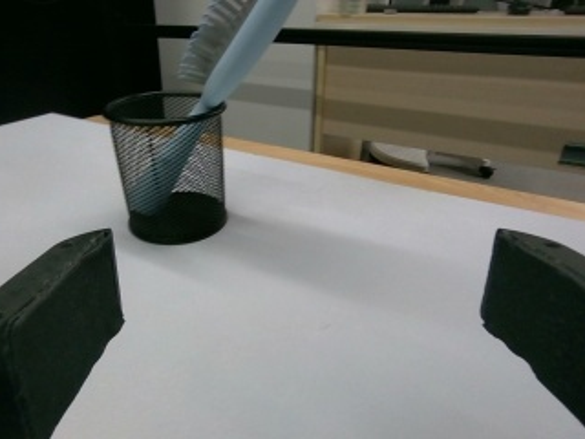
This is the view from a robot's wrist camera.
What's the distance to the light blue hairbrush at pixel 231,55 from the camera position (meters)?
Roughly 0.242m.

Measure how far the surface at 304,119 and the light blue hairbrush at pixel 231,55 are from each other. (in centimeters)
Roughly 130.9cm.

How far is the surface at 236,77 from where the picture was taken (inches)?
Roughly 10.0in.

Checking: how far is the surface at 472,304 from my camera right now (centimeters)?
Roughly 25.6cm.

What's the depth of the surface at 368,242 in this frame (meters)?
Roughly 0.315m.

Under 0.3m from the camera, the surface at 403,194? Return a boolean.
False

